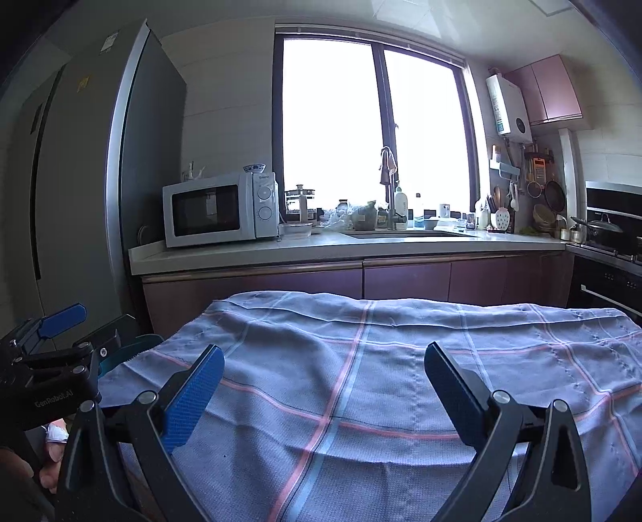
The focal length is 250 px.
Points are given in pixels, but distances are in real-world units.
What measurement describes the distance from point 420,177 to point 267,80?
3.643ft

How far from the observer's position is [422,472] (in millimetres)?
129

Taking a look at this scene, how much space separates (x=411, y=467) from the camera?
0.136 meters

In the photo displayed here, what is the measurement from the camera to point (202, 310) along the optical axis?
684 millimetres

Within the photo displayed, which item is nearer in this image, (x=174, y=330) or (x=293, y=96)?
(x=174, y=330)

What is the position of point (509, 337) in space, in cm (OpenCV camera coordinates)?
(28.5, 9.3, 28.7)

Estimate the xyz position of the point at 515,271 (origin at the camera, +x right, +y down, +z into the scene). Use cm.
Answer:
(88.0, -2.6, 87.2)

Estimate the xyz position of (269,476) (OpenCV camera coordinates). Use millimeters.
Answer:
(-38, 145, 132)

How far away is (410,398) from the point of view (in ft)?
0.698

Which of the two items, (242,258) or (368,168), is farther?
(368,168)

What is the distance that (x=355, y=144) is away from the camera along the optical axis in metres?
1.290

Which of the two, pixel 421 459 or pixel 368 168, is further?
pixel 368 168

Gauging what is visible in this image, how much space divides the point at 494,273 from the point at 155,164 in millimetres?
1471

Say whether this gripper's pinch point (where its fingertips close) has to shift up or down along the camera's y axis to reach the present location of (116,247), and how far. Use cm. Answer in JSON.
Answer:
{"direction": "up", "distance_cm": 12.7}

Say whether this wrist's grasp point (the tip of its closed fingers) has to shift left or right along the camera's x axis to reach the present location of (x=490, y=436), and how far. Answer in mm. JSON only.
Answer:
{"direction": "right", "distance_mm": 45}

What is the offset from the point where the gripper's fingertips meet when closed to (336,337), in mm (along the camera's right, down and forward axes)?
(18, 51, 218)

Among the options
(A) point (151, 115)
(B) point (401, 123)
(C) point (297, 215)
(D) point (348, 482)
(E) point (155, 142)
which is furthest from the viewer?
(B) point (401, 123)

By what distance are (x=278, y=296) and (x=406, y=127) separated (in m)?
1.452

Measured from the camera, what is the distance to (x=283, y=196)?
1196 mm

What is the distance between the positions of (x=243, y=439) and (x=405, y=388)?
0.167m

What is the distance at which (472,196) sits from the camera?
4.897ft

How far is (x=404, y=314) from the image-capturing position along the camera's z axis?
15.20 inches

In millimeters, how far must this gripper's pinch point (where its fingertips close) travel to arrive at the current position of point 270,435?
116

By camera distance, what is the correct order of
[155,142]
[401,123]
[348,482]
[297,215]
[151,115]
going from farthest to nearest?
[401,123] → [297,215] → [155,142] → [151,115] → [348,482]

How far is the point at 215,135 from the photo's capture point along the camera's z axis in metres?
1.040

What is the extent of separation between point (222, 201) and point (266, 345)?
663 millimetres

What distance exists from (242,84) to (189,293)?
1.144 m
